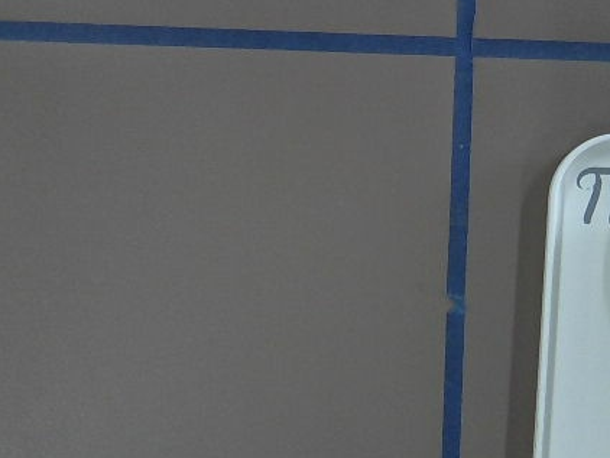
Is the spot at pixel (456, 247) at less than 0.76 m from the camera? yes
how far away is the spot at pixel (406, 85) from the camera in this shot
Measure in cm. About 34.8 cm.
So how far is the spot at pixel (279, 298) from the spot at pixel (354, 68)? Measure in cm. 12.8 cm or so.
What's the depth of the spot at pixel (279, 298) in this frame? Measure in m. Roughly 0.362 m.
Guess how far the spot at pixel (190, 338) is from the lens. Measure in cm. I'd say 36.6 cm.
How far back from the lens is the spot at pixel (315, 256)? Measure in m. The depth is 0.359 m.
